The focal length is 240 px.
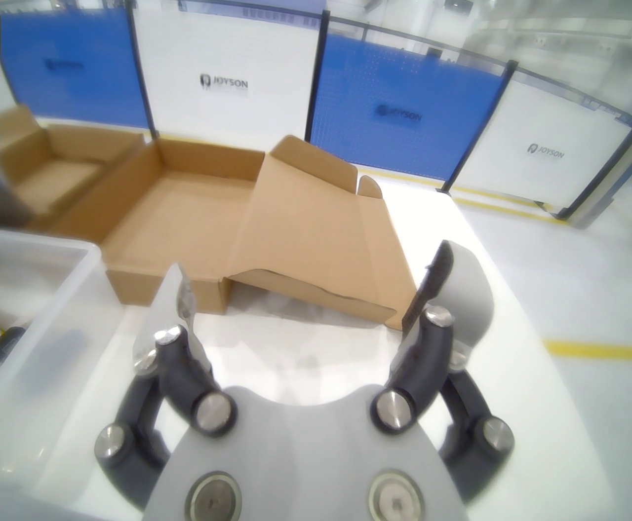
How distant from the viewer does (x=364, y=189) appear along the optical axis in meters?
0.521

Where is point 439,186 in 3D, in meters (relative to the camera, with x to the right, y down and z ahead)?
(1.424, -0.716, 2.535)

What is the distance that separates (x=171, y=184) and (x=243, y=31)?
79.39 inches

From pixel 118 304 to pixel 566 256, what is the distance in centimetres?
328.2

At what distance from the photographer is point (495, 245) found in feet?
6.686

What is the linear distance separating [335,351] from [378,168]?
244.3 centimetres

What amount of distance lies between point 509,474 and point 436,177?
272.7 centimetres

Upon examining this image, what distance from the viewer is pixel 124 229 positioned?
1.178ft

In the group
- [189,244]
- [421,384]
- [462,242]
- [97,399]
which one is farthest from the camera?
[462,242]

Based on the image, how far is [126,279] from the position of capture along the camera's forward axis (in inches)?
9.51

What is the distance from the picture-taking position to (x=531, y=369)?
0.295 m

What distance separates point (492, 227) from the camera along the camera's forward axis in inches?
87.77

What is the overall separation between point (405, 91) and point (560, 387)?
2.270 metres

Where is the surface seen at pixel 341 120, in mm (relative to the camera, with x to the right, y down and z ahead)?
(288, -1182, 2087)

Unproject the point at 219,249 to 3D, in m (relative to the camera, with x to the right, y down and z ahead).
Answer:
(-0.135, -0.004, 0.359)

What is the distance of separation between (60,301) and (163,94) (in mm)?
2613

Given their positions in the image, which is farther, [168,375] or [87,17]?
[87,17]

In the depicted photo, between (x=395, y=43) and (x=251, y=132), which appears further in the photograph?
(x=251, y=132)

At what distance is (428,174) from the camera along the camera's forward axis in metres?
2.442

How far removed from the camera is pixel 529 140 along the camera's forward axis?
213.6cm

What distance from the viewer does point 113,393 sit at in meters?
0.215

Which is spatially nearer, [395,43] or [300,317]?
[300,317]

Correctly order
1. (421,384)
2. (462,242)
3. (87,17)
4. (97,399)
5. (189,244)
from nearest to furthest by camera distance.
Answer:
1. (421,384)
2. (97,399)
3. (189,244)
4. (462,242)
5. (87,17)
